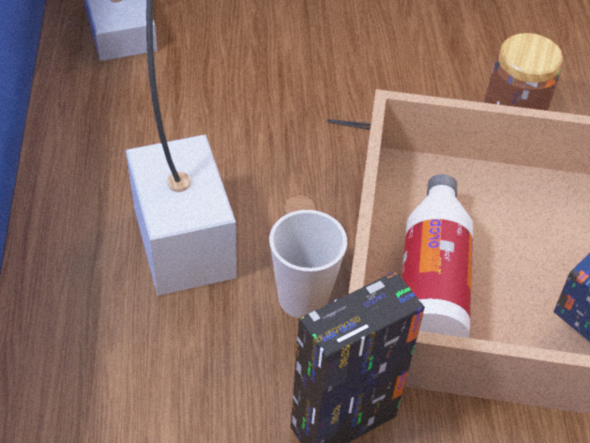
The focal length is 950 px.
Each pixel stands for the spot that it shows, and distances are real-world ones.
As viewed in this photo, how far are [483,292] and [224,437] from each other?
28.9 cm

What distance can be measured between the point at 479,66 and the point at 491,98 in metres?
0.119

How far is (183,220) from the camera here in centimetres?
84.9

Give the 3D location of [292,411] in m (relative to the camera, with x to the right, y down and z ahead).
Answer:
(-0.002, 0.160, 0.798)

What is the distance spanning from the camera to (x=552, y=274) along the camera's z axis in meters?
0.935

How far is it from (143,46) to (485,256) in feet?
1.530

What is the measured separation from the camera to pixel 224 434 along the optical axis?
0.816m

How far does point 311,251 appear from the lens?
89.3cm

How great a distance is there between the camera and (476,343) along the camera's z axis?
0.796 meters

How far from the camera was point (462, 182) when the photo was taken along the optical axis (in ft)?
3.305

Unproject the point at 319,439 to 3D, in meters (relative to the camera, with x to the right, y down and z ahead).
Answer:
(0.020, 0.178, 0.773)

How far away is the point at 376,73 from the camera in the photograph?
1.114 meters

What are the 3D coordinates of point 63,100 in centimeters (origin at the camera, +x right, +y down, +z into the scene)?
(-26.0, -13.5, 106.6)

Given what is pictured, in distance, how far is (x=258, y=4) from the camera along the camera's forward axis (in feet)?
3.891

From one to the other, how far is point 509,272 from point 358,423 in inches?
9.51

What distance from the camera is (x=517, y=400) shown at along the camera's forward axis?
84.3cm
